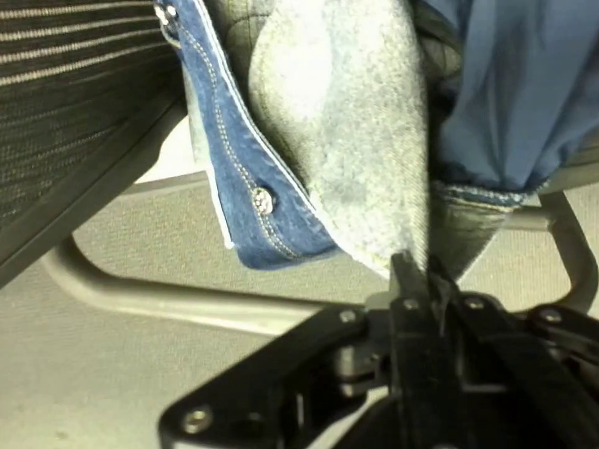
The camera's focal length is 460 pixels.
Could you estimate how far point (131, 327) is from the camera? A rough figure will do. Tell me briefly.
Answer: Depth: 1293 mm.
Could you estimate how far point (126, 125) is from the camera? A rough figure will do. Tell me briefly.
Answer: Depth: 296 mm.
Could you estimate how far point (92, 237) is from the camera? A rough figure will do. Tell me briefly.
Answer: Depth: 1150 mm.
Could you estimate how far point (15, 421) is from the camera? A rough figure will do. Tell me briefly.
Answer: Depth: 1607 mm.
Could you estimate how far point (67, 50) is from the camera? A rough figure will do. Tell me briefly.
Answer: Depth: 261 mm.
